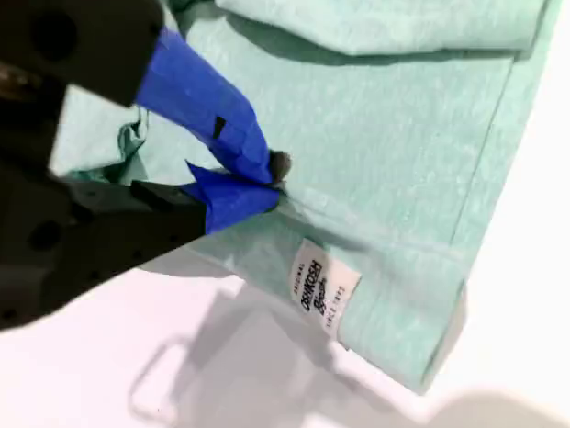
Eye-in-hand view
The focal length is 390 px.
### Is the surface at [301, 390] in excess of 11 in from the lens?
nope

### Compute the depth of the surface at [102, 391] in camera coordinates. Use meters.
around 0.176 m

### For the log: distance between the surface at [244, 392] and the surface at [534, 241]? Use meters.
around 0.104 m

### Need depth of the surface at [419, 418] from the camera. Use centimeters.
around 10.6 cm

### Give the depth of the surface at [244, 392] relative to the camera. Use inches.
around 5.4 in

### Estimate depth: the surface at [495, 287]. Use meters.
around 0.100 m

